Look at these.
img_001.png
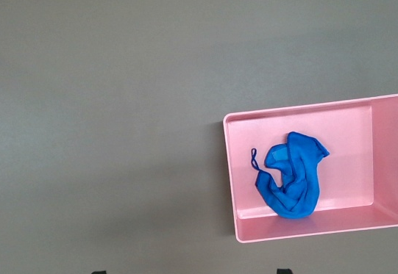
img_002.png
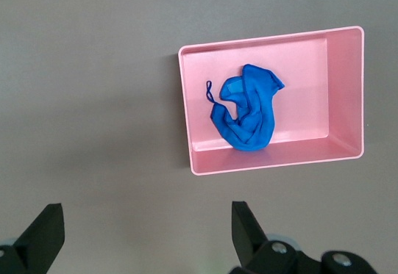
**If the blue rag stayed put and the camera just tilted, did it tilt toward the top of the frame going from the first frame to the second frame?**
no

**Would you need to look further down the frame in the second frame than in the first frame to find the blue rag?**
no

